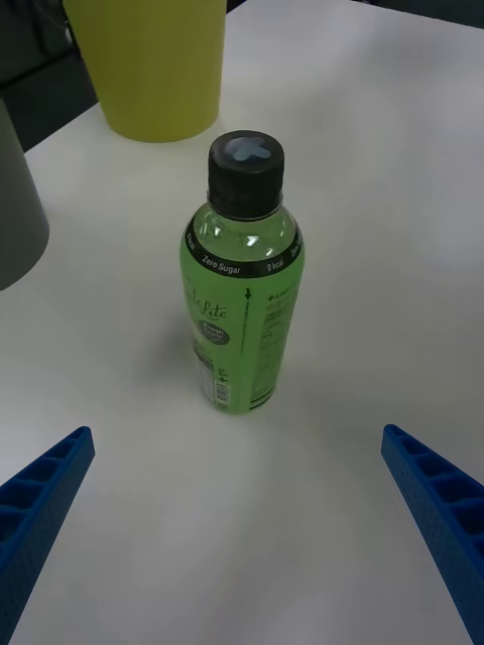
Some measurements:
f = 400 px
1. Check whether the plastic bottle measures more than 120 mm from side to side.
no
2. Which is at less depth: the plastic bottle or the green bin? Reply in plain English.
From the camera's viewpoint, the closer of the plastic bottle and the green bin is the plastic bottle.
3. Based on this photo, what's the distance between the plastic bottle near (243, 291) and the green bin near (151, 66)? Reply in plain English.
The plastic bottle and the green bin sit about 379 mm from each other.
